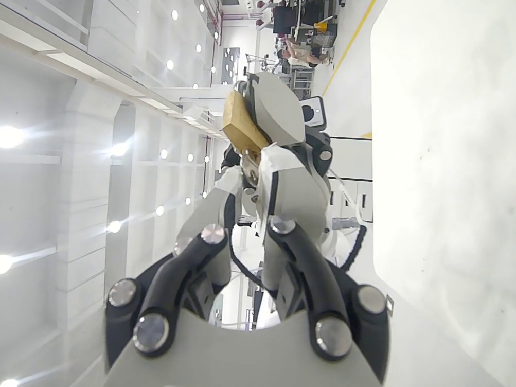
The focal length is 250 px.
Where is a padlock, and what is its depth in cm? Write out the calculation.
Pixel: (238, 126)
Endpoints: (228, 138), (253, 122)
Size in the image = √((253 - 228)² + (138 - 122)²) = 30 px
True size ≈ 1.8 cm
Depth = focal length · true size / size in the image = 250 · 1.8 / 30 = 15.0 cm
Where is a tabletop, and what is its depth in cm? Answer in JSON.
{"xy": [458, 153], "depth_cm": 29.8}
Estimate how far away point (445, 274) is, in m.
0.312
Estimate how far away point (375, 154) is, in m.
0.579
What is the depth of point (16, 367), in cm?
274.4
